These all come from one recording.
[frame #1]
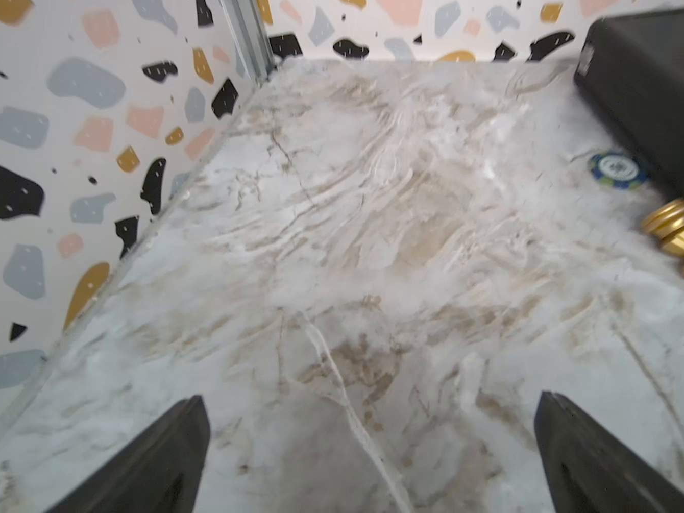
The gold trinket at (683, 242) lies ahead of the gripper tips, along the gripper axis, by 12 centimetres.
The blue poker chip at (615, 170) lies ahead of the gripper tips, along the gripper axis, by 19 centimetres.
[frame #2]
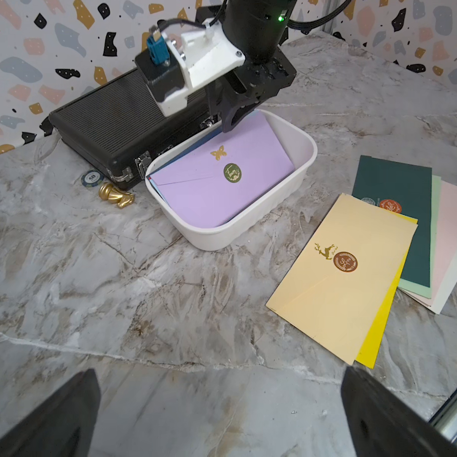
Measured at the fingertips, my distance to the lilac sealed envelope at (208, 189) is 29 centimetres.
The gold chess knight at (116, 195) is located 37 centimetres from the end effector's fingertips.
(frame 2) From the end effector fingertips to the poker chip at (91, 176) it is 44 centimetres.
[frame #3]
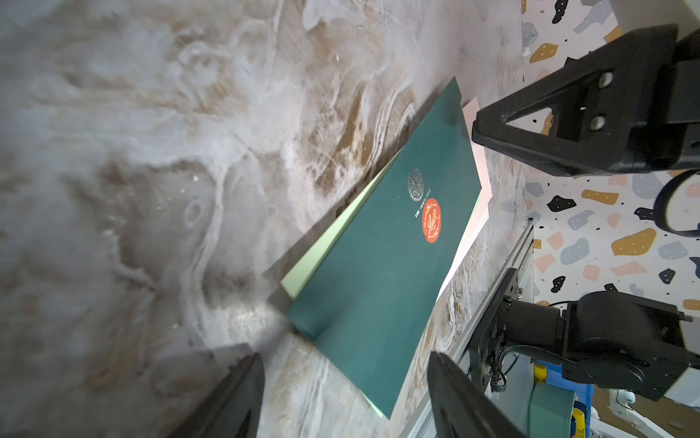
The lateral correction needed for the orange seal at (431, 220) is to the right.
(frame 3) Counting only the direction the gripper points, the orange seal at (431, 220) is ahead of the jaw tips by 10 centimetres.
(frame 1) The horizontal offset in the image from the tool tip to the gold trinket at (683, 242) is 19 centimetres right.
